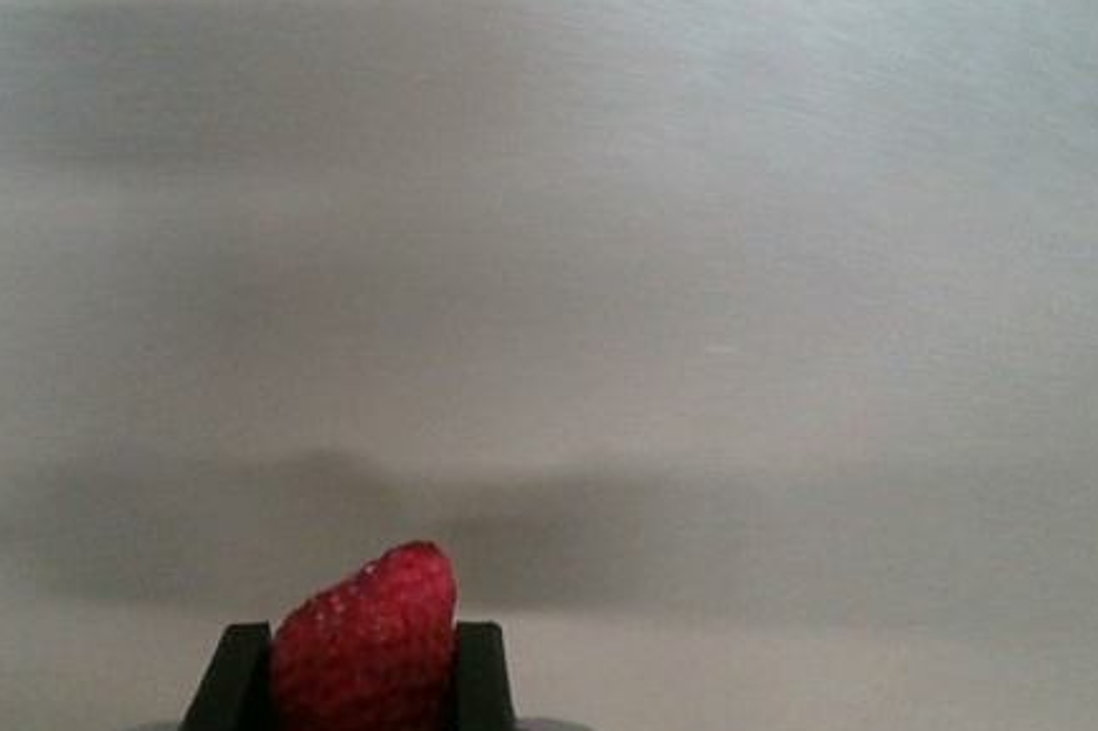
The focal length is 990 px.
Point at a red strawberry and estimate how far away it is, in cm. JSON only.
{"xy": [361, 663], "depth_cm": 14.0}
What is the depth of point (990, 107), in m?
0.167
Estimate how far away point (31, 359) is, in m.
0.193
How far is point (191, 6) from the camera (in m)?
0.172
